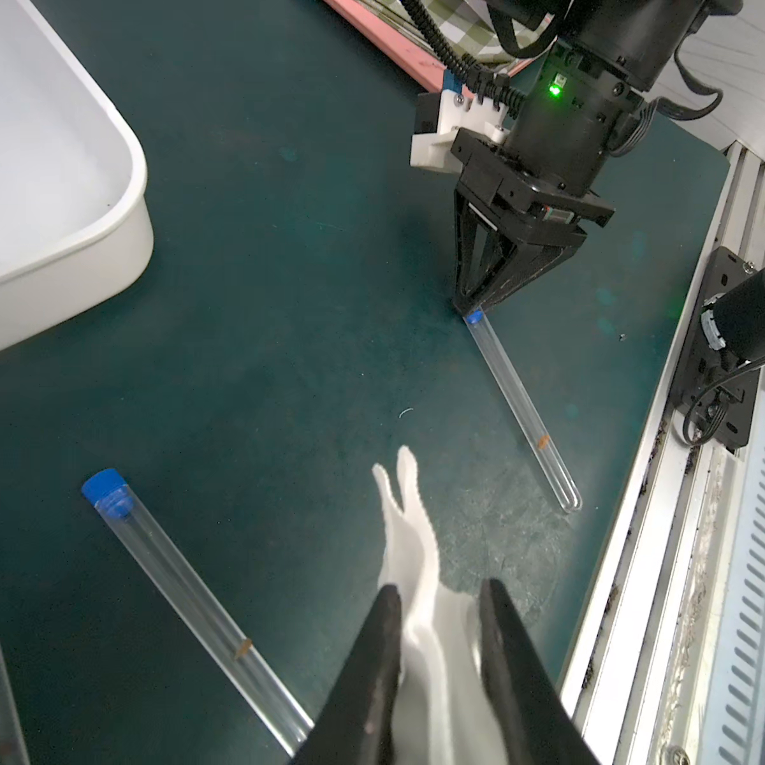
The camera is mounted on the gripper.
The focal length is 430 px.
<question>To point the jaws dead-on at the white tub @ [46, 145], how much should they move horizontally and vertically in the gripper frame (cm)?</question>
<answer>25.2 centimeters left, then 8.4 centimeters up.</answer>
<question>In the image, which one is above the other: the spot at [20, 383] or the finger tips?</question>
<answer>The spot at [20, 383].</answer>
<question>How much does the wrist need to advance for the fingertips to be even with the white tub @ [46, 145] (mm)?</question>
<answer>243 millimeters.</answer>
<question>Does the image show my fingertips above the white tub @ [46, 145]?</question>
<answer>No.</answer>
